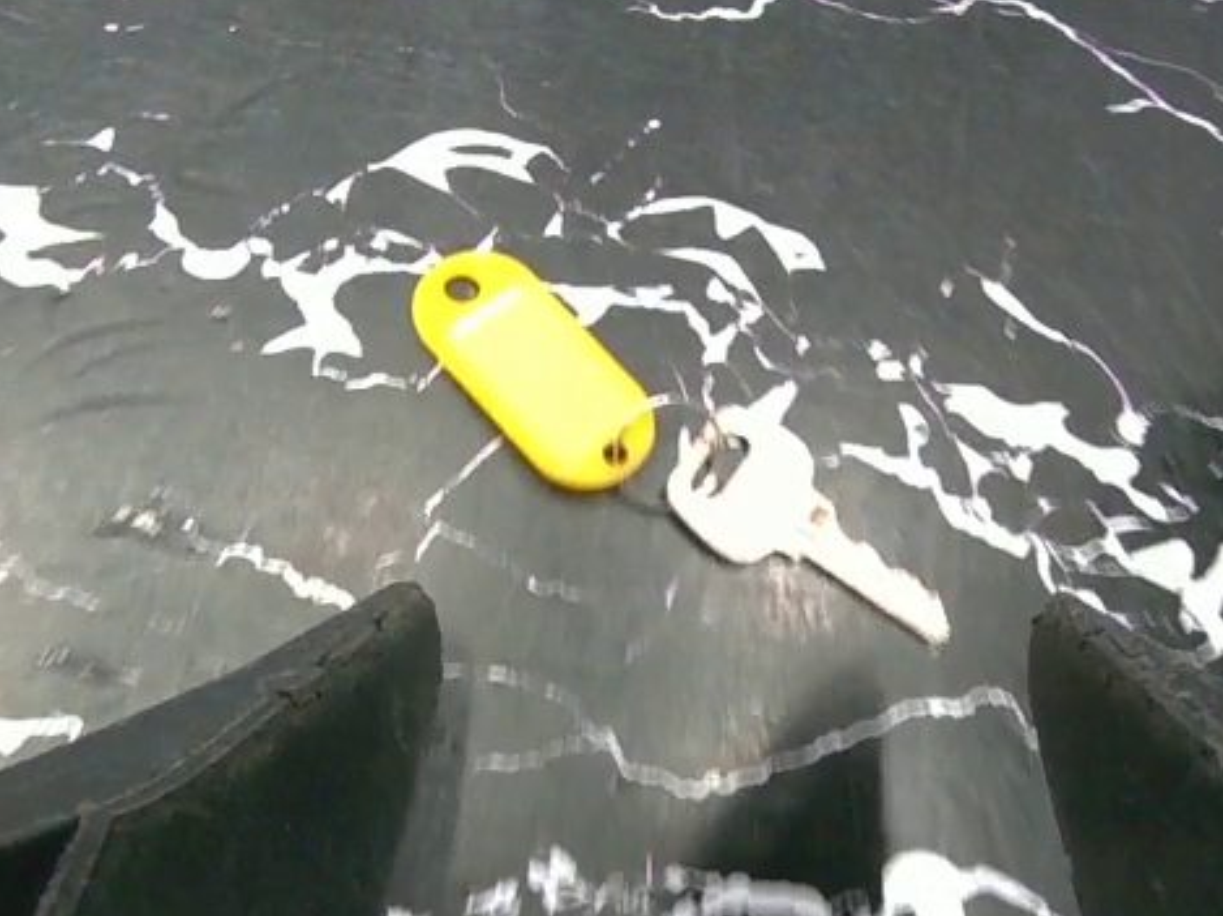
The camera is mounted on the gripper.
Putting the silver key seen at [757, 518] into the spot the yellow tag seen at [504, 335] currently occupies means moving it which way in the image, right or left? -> Left.
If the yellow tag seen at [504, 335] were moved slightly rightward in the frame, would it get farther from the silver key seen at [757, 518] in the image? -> No.
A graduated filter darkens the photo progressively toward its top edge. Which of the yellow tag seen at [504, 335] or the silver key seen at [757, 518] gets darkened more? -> The yellow tag.
